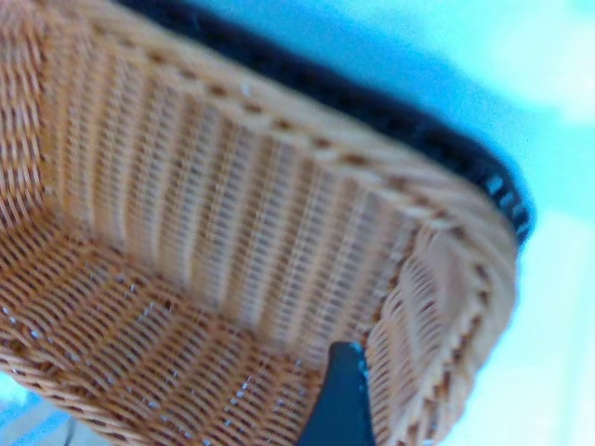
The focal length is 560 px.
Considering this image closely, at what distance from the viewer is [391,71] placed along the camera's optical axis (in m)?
0.297

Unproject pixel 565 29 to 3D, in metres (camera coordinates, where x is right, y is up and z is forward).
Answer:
(0.129, 0.094, 0.268)

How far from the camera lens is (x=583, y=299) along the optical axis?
0.307 meters

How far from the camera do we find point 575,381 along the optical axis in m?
0.323

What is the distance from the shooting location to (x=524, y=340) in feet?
1.058

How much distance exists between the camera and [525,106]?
0.922ft

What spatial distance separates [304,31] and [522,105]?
4.66 inches

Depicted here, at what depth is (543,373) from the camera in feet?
1.077

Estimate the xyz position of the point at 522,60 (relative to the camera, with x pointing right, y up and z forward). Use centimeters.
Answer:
(11.1, 8.1, 27.7)

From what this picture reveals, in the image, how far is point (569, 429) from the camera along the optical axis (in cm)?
33.1

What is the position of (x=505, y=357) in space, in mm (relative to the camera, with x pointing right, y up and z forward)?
(123, -75, 330)

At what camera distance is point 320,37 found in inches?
11.98

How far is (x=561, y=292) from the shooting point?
0.306 meters
